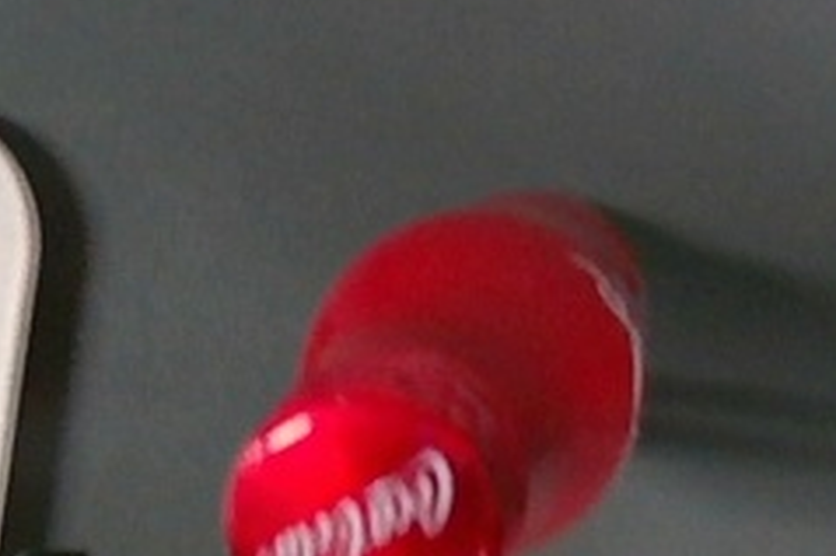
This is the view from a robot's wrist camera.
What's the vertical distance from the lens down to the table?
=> 312 mm.
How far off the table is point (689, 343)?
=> 0 mm.
